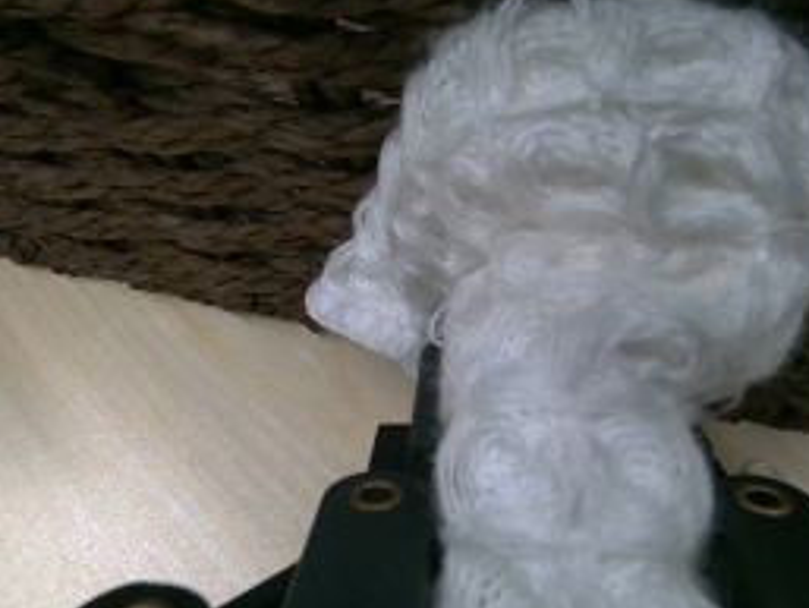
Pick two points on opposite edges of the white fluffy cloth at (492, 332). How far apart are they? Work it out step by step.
Physical size: about 5.4 cm
Opposite edges: (315, 286), (736, 395)
Size in the image = sqrt((736 - 315)^2 + (395 - 286)^2) = 435 px
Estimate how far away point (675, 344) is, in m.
0.065
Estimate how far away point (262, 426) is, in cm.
12.8
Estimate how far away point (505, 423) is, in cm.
6.6
